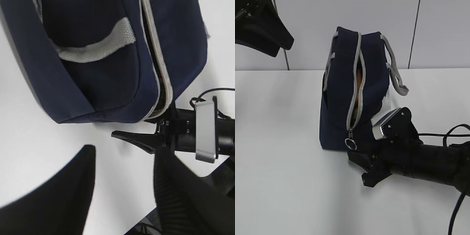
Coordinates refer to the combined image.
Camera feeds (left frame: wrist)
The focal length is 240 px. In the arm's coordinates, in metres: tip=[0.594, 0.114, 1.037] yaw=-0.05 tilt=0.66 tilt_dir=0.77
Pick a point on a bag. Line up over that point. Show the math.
Bag: at (104, 64)
Going straight down, the gripper lands at: (40, 145)
Gap right in the image ≈ 0.019 m
Gap up in the image ≈ 0.077 m
Image right, in the arm's axes = (cos(yaw), sin(yaw)) = (cos(-0.05), sin(-0.05)) = (0.999, -0.050)
Image up, in the arm's axes = (-sin(yaw), cos(yaw)) = (0.050, 0.999)
Move = gap right × image right + gap up × image up = 0.019 × (0.999, -0.050) + 0.077 × (0.050, 0.999) = (0.023, 0.076) m
Target = tip + move = (0.594, 0.114) + (0.023, 0.076) = (0.617, 0.190) m
Length of the move = √(0.023² + 0.076²) = 0.079 m
Lined up already (within 0.02 m)? 0.079 ≥ 0.02, so no
